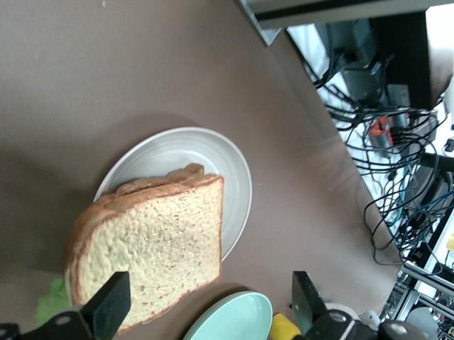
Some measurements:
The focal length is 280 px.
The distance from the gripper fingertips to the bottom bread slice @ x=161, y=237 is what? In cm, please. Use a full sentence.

The distance from the fingertips to the bottom bread slice @ x=161, y=237 is 10.0cm.

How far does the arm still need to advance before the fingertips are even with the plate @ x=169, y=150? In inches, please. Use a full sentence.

The gripper's remaining advance to be level with the plate @ x=169, y=150 is 5.5in.

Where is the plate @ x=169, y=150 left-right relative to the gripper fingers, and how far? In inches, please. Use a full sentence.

The lateral move that lines the hand up with the plate @ x=169, y=150 is 2.2in to the left.

